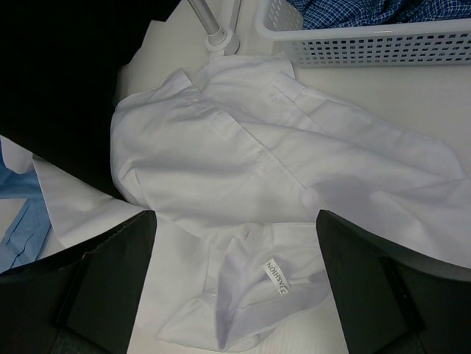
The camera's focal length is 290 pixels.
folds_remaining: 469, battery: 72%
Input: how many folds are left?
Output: 469 folds
Input: How much reach is still needed along the approach axis to get level with the point seen at (242, 155)? Round it. Say it as you would aloud.
Output: Seven inches
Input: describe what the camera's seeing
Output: Rumpled white fabric lies on a pale surface in front of two dark gripper fingers, with a white plastic basket holding dark blue patterned cloth at the top right and some blue fabric at the left edge.
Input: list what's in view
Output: white garment with a tag, white basket, dark blue patterned cloth, blue fabric, black gripper fingers, white stand or pole
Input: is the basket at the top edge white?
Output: Yes, it's white.
